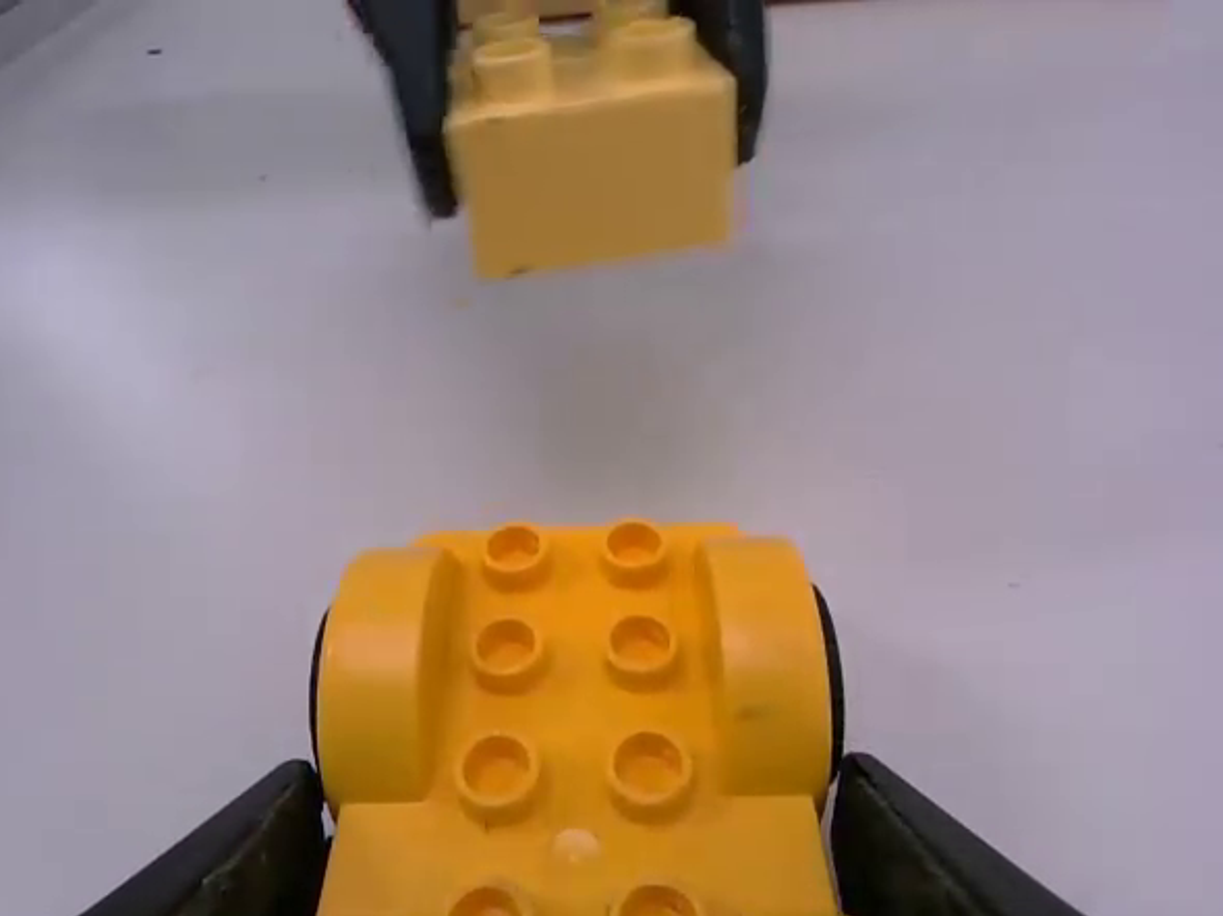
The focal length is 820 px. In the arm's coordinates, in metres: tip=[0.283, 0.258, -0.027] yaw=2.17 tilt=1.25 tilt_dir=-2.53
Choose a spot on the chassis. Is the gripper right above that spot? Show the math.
Chassis: pixel (573, 703)
Going straight down, the gripper lands at: (580, 804)
Error right in the picture ≈ 0.000 m
Error up in the picture ≈ 0.006 m
Picture right, in the arm's axes = (cos(yaw), sin(yaw)) = (cos(2.17), sin(2.17)) = (-0.564, 0.826)
Picture up, in the arm's axes = (-sin(yaw), cos(yaw)) = (-0.826, -0.564)
Move = error right * picture right + error up * picture up = 0.000 * (-0.564, 0.826) + 0.006 * (-0.826, -0.564) = (-0.005, -0.003) m
Goal = tip + move = (0.283, 0.258) + (-0.005, -0.003) = (0.278, 0.255) m
Length of the move = sqrt((-0.005)^2 + (-0.003)^2) = 0.006 m
Lined up (within 0.02 m)? 0.006 < 0.02, so yes
